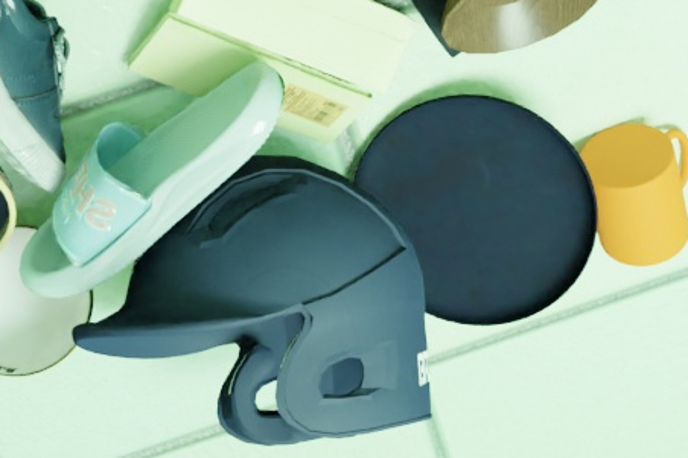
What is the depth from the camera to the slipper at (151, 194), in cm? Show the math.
Opposite edges: (24, 284), (270, 67)
Real size across the line of sight ≈ 24.3 cm
Apparent size = √((270 - 24)² + (284 - 67)²) = 328 px
Focal length ≈ 1400 px
Depth = focal length · real size / apparent size = 1400 · 24.3 / 328 = 103.7 cm
